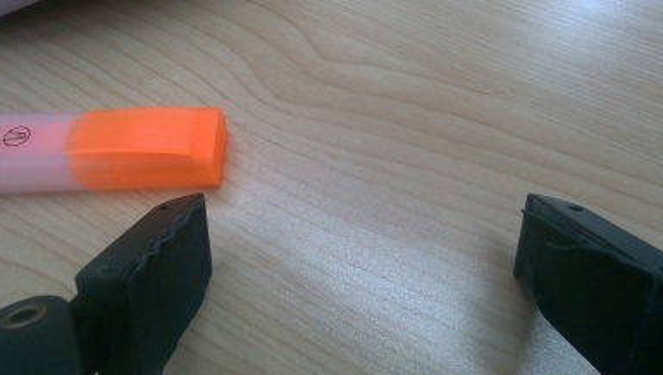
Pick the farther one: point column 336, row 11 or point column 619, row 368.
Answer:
Point column 336, row 11
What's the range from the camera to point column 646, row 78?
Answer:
About 13.5 centimeters
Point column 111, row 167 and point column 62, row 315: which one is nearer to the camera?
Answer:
Point column 62, row 315
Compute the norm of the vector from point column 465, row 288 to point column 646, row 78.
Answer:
About 10.9 centimeters
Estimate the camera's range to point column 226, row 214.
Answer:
About 11.0 centimeters
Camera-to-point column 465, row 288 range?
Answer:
About 10.0 centimeters
